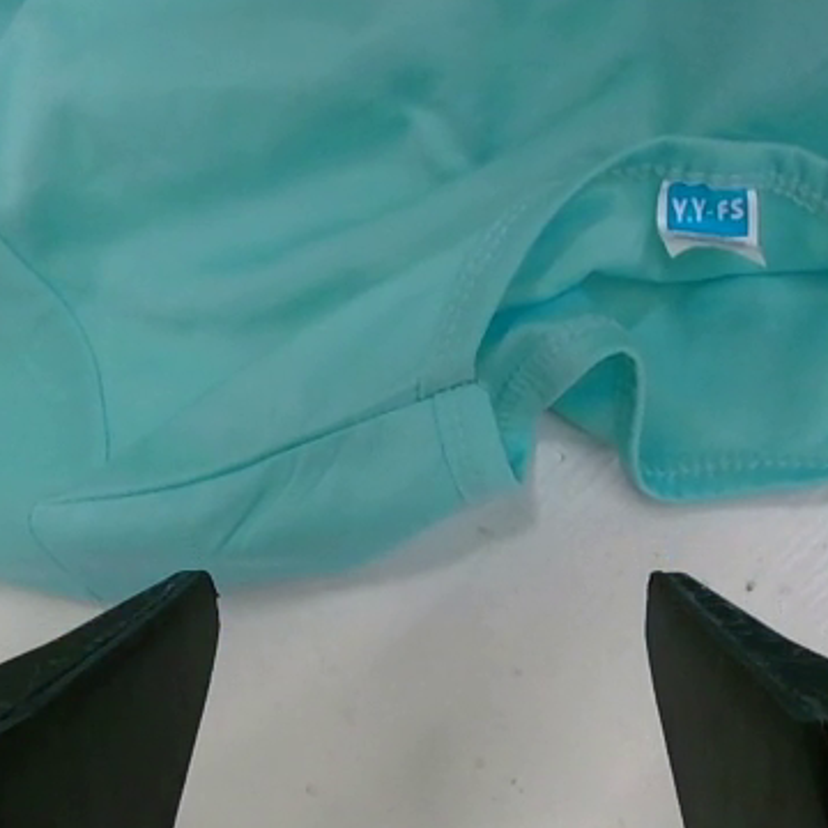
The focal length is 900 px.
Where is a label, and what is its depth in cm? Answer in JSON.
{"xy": [700, 215], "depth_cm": 22.9}
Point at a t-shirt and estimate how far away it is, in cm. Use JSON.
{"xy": [277, 215], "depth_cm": 26.9}
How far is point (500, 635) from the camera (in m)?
0.252
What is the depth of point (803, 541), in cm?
23.5
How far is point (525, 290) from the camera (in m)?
0.223
